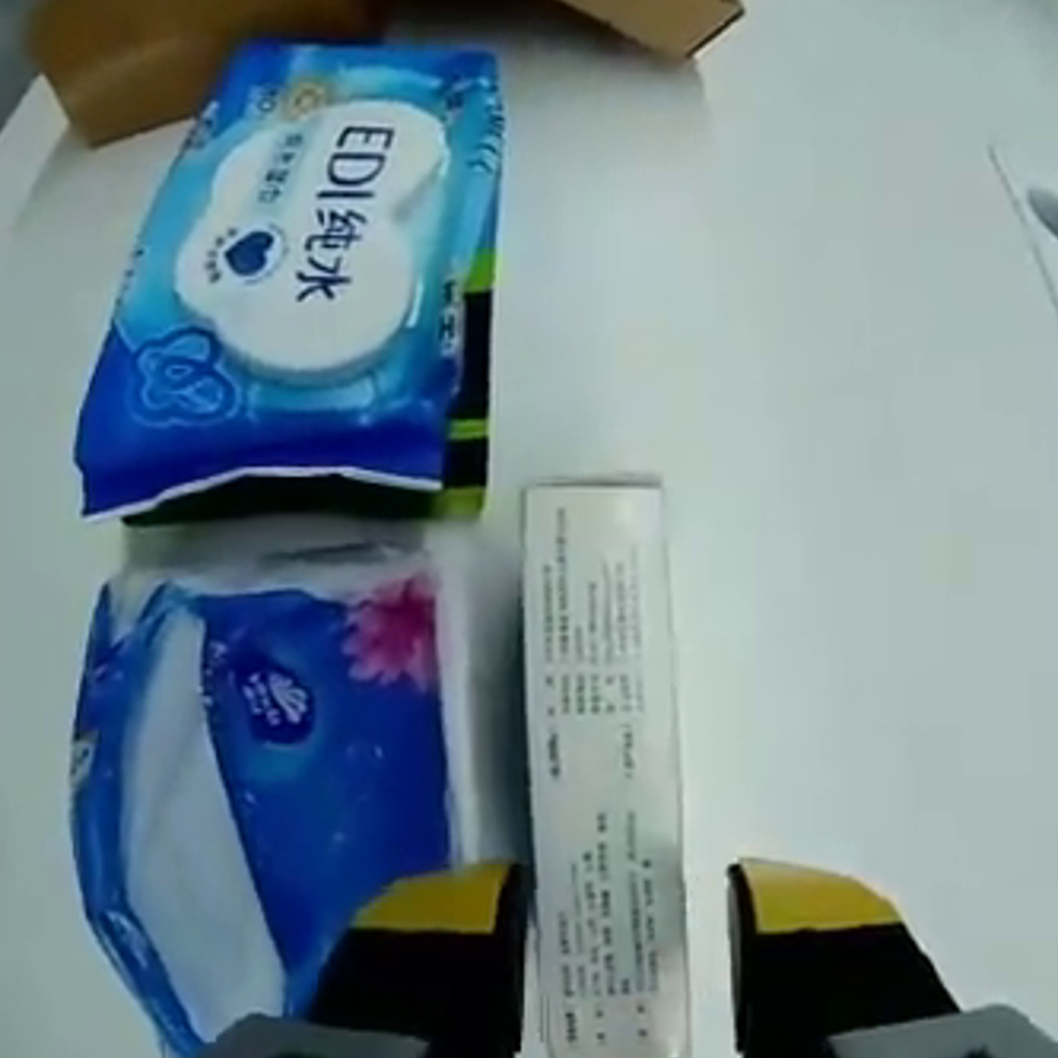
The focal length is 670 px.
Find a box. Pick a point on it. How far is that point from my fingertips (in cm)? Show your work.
Where the fingertips would meet: pixel (681, 845), depth: about 12.8 cm
Box: pixel (598, 598), depth: about 12.3 cm
Ahead = object depth - fingertip depth = 12.3 - 12.8 = -0.5 cm
Right of the fingertips: about -1.6 cm
Down from the fingertips: about -5.1 cm
Distance = sqrt(ahead^2 + right^2 + down^2) = sqrt((-0.5)^2 + (-1.6)^2 + (-5.1)^2) = 5.4 cm
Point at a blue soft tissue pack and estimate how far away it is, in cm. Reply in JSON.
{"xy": [281, 344], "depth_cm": 14.5}
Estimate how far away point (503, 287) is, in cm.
20.3
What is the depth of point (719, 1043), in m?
0.163
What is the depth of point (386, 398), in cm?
14.5
